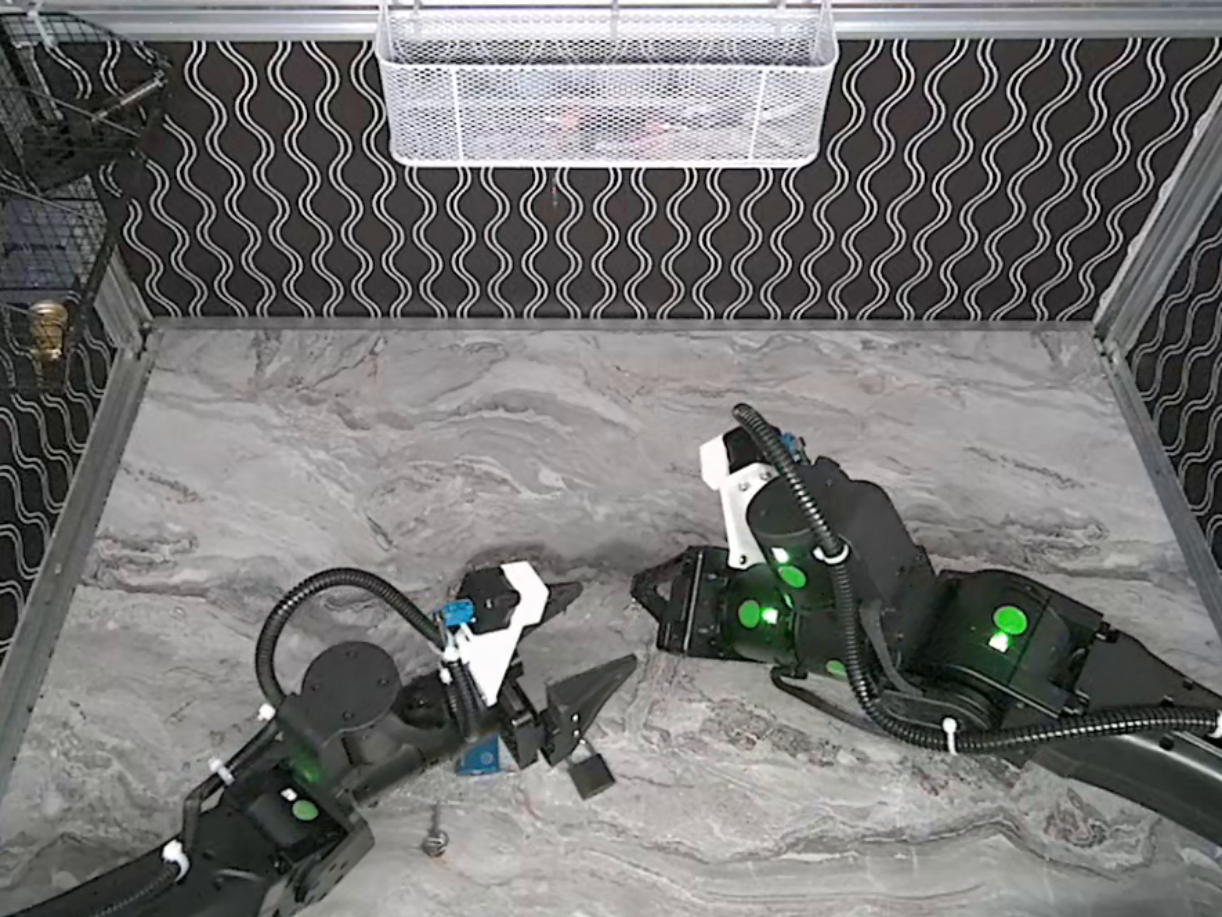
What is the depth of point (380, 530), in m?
1.046
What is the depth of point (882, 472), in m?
1.087
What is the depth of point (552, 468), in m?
1.093
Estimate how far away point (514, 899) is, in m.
0.830
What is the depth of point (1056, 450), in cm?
111.4
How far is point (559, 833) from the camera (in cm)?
85.9
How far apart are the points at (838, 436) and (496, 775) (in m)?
0.517
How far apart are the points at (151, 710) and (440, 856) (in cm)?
29.7
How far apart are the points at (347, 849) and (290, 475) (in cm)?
54.6
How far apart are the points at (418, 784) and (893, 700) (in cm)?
31.8
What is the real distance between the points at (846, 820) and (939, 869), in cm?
8.0
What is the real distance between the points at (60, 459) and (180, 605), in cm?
24.8
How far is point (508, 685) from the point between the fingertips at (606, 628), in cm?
10.4
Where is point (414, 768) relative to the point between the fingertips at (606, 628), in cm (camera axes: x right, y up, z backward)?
-12.5, -7.5, 7.5
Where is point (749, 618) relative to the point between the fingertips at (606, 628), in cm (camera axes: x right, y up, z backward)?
7.7, 3.2, 14.3
